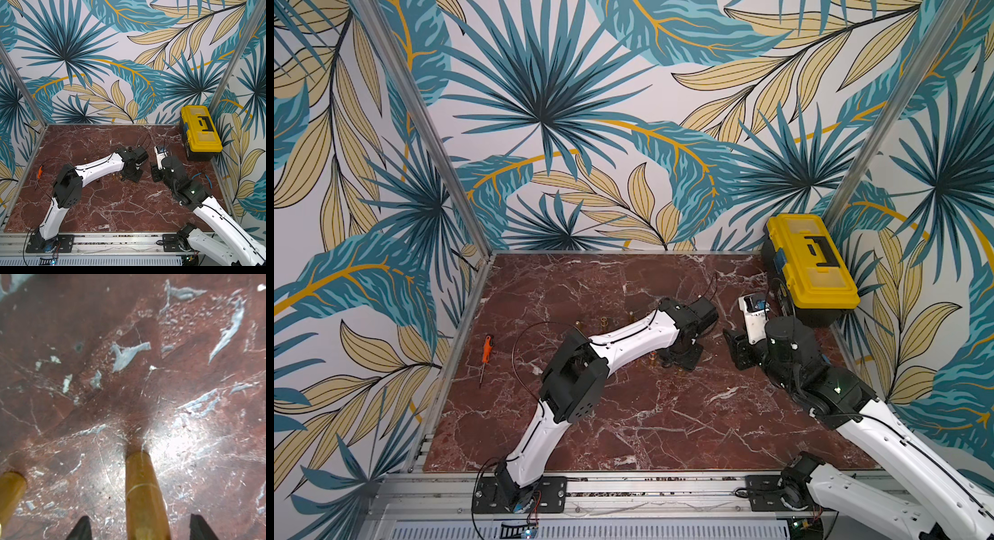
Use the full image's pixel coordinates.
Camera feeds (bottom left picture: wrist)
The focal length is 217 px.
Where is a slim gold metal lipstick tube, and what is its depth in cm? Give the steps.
Position in the image: (147, 511)
Endpoints: (126, 522), (167, 518)
Size in pixels = sqrt((167 - 126)^2 + (522 - 518)^2) = 41 px
True size: about 1.9 cm
Distance = focal length * true size / size in pixels = 217 * 1.9 / 41 = 10.1 cm
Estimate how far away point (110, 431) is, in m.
0.138
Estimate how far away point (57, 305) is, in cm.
11.7
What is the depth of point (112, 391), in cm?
13.1
